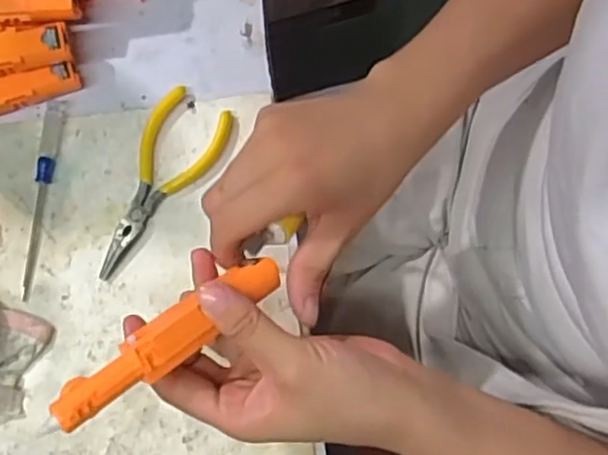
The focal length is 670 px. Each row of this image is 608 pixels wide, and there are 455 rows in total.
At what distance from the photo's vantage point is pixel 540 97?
46.2 cm

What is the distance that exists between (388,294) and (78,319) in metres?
0.244

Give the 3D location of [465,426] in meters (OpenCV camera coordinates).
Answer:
(0.075, 0.094, 0.318)

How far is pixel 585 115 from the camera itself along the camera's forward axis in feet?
0.925

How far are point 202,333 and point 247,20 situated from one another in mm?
235

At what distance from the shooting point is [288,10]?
3.350 feet

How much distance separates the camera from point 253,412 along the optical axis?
0.994 ft

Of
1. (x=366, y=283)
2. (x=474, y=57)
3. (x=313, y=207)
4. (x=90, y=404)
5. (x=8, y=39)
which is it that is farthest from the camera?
(x=366, y=283)

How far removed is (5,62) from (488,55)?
279mm

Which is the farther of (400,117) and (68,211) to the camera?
(68,211)

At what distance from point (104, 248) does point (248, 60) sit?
154 millimetres

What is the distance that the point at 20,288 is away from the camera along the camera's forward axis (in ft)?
1.333

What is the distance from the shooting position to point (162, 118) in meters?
0.425

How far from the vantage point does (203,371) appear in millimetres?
325

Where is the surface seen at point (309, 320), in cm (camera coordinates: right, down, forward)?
(0.2, 4.5, 32.2)

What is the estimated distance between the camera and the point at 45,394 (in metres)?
0.398

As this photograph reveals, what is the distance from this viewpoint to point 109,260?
40.7 cm

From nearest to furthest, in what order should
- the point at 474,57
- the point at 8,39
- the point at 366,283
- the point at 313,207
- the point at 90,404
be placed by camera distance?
the point at 90,404
the point at 313,207
the point at 474,57
the point at 8,39
the point at 366,283

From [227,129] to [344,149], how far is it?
0.128 metres

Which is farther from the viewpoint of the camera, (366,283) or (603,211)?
(366,283)

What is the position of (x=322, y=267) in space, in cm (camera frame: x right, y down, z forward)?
(0.8, 1.9, 32.7)

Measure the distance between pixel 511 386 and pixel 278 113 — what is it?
24.0 cm

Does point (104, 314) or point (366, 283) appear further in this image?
point (366, 283)
